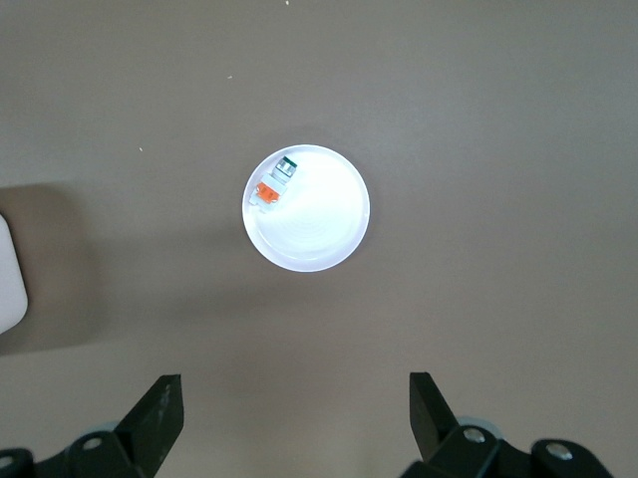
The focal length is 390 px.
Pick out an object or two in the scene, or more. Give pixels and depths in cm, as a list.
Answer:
- box (8,280): 55.3 cm
- plate (324,235): 58.0 cm

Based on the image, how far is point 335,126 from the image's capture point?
558mm

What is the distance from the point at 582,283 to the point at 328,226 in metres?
0.41

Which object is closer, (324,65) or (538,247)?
(324,65)

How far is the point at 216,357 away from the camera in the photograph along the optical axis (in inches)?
24.05

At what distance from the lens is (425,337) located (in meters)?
0.61

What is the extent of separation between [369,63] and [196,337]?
19.15 inches

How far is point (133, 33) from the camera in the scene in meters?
0.54

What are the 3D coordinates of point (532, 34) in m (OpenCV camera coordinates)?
(0.297, -0.290, 0.537)

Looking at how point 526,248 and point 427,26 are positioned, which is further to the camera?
point 526,248

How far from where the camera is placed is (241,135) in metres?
0.56

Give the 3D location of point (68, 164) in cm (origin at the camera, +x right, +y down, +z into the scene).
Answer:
(-37.4, -11.2, 56.5)

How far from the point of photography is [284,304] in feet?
1.96

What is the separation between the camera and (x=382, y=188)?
572 millimetres

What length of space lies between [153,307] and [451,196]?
1.596 feet

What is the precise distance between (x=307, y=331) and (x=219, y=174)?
27.4 centimetres

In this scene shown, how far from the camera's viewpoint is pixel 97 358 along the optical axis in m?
0.61
